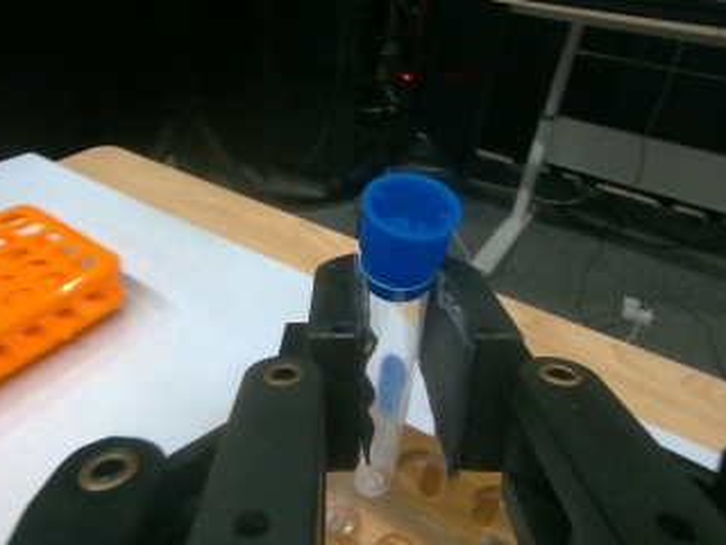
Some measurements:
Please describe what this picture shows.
A black two-fingered gripper holds a clear tube with a cap above a table, with a perforated rack on the left and a dim room with cables in the background.
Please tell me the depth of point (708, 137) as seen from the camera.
Point (708, 137) sits about 1604 millimetres away.
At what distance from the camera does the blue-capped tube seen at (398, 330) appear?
88 millimetres or so.
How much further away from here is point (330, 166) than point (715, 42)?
I'd say 771 millimetres.
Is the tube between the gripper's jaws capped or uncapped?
It is capped.
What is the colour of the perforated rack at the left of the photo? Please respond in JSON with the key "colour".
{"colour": "orange"}
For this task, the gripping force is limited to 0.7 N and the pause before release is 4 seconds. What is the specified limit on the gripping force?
0.7 N
